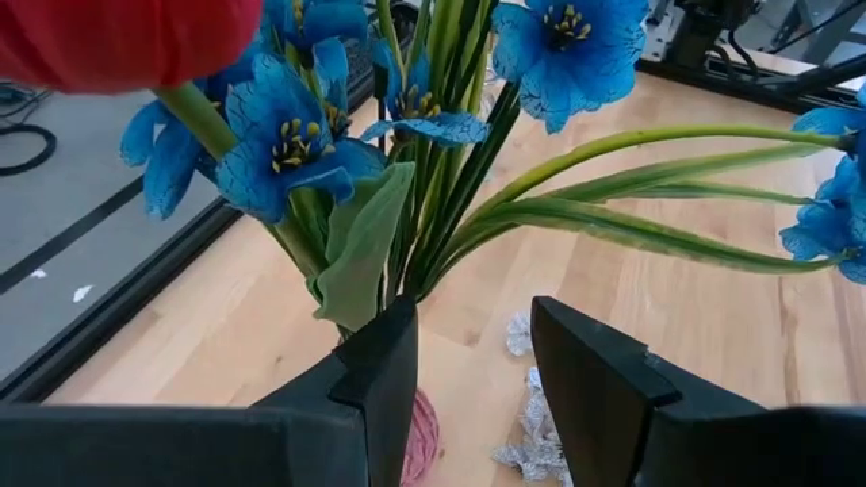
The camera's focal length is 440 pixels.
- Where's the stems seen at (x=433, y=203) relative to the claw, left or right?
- Left.
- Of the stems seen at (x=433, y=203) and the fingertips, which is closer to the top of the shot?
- The stems seen at (x=433, y=203) is closer to the top edge than the fingertips.
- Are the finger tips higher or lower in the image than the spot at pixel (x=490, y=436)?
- In the image, the finger tips appear higher than the spot at pixel (x=490, y=436).
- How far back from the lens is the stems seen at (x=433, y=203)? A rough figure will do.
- It's roughly 13cm from the lens.
